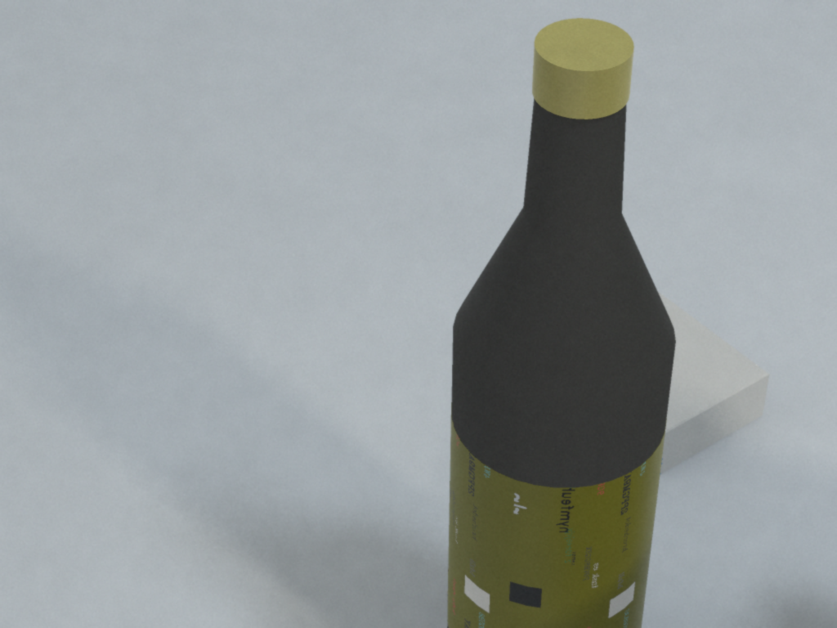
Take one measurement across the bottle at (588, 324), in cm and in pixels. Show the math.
Physical size ≈ 7.3 cm
Endpoints: (454, 321), (672, 326)
Size in pixels = √((672 − 454)² + (326 − 321)²) = 218 px
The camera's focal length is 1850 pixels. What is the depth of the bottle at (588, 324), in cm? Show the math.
Depth = focal length × physical size ÷ size in pixels = 1850 × 7.3 ÷ 218 = 61.9 cm
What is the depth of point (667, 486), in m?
0.836
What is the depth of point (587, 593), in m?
0.662
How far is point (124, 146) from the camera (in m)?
1.038
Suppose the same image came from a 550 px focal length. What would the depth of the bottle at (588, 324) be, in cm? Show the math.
Depth = focal length × physical size ÷ size in pixels = 550 × 7.3 ÷ 218 = 18.4 cm
